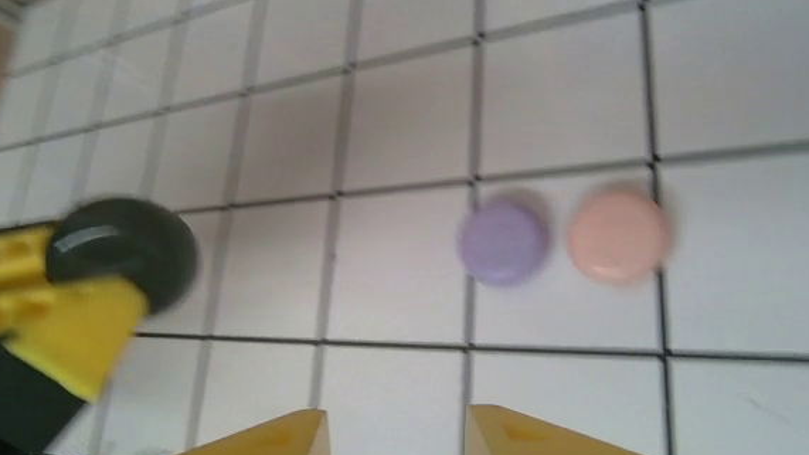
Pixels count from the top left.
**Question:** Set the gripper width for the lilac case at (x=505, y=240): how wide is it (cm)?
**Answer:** 4.9 centimetres

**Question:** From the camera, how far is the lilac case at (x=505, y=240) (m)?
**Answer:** 0.300 metres

